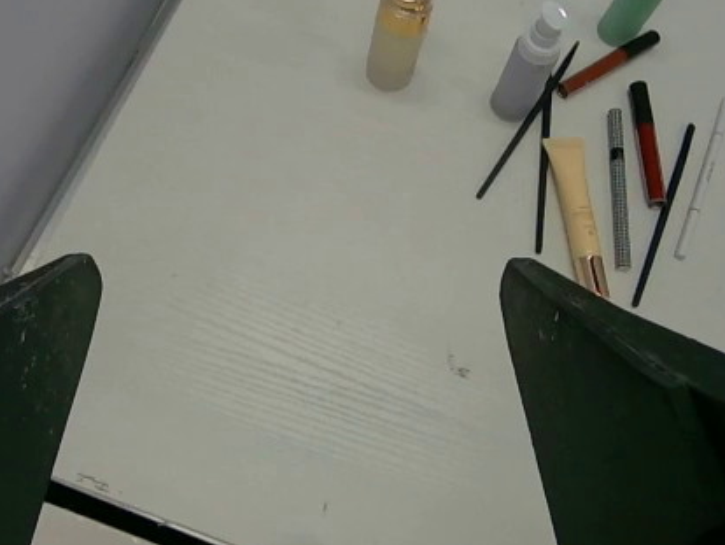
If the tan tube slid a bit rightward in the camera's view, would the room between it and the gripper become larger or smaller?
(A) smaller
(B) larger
B
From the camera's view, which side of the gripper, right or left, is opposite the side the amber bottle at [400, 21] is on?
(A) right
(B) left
B
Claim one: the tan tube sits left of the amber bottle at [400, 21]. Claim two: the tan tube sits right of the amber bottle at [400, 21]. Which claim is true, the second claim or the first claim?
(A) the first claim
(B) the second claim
B
